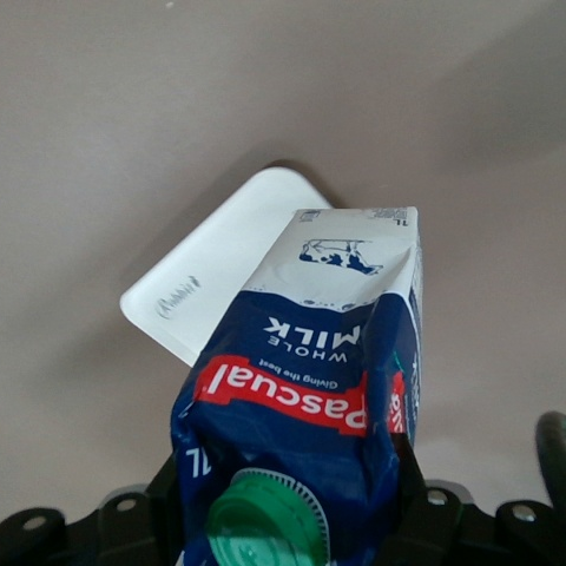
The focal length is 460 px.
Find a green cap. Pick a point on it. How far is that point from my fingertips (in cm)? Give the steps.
Where the fingertips would meet: at (294, 451), depth ≈ 16.4 cm
Green cap: at (265, 518), depth ≈ 10.8 cm
Forward = object depth - fingertip depth = 10.8 - 16.4 = -5.6 cm
Right of the fingertips ≈ -0.3 cm
Down from the fingertips ≈ -0.4 cm
Distance = √(forward² + right² + down²) = √((-5.6)² + (-0.3)² + (-0.4)²) = 5.6 cm
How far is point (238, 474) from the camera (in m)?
0.118
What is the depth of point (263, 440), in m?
0.115
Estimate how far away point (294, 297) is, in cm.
17.0
